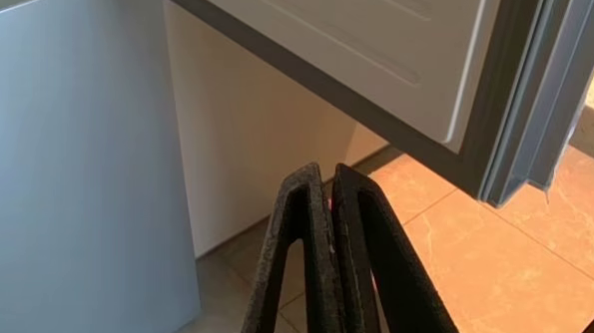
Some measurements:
Point x=289, y=2 lies at roughly fifty-seven centimetres from the camera.
Taking depth into account, point x=61, y=298 and point x=556, y=115 are eighty-two centimetres apart.
Point x=61, y=298 appears at a camera distance of one hundred one centimetres.
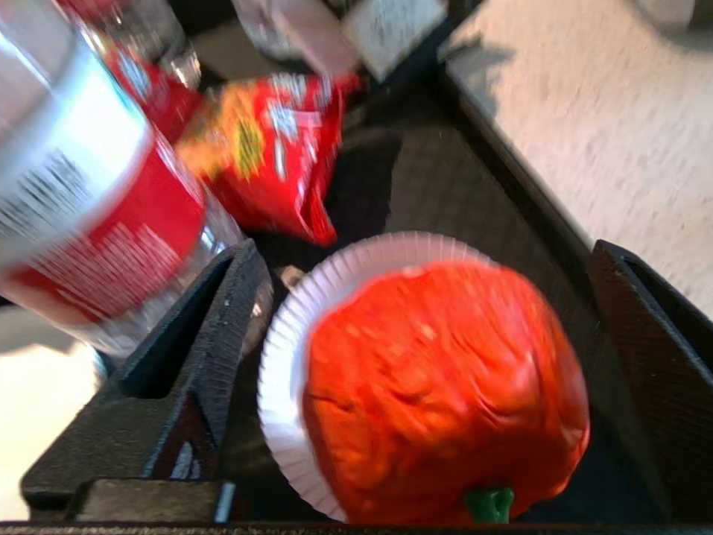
Point x=97, y=278 lies at roughly fourteen centimetres from the camera.
Taking depth into account, point x=64, y=265 and point x=97, y=278 are one centimetre apart.
Point x=177, y=235 appears at a camera distance of fifteen centimetres.
